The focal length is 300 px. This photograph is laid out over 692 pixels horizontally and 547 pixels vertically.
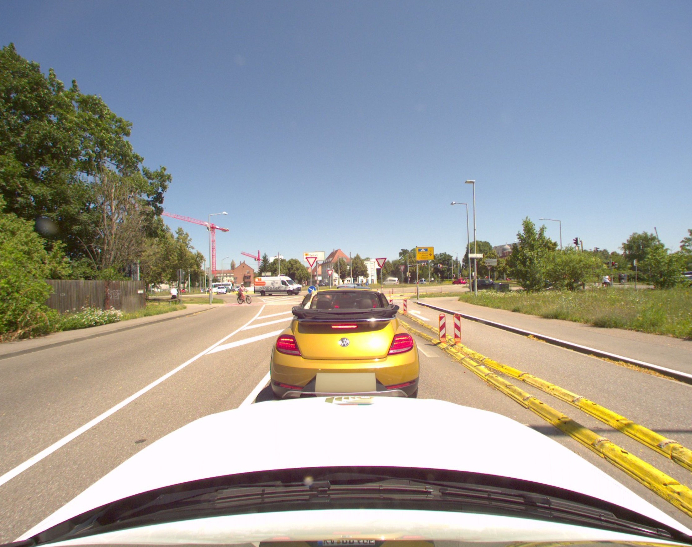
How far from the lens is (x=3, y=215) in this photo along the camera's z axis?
11890 mm

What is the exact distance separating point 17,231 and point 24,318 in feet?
16.1

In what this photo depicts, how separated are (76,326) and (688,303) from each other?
78.6 feet

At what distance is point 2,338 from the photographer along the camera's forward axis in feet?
30.4

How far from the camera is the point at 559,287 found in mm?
22685

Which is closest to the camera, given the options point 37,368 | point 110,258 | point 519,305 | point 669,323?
point 37,368

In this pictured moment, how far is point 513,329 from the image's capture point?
9128mm

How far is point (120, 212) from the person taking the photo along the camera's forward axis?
17.1m

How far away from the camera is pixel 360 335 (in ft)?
11.2

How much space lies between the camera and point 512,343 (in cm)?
733

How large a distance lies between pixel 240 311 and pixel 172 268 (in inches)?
856

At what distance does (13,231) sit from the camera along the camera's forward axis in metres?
12.3

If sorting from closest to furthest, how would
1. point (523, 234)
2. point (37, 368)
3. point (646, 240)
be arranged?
point (37, 368) → point (523, 234) → point (646, 240)

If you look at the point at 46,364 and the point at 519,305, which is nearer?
the point at 46,364

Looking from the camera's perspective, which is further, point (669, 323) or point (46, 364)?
point (669, 323)

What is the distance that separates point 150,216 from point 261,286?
20.2m

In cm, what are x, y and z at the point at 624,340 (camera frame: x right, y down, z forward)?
(621, 147, 675)

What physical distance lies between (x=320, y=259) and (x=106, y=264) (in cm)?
1425

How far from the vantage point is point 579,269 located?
22705mm

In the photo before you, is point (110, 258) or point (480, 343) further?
point (110, 258)

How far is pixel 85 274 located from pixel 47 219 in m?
3.27

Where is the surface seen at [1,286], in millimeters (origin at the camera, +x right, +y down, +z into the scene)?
(-11172, 433, 9835)

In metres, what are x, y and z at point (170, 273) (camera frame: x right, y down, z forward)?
(-20.73, 0.03, 35.92)
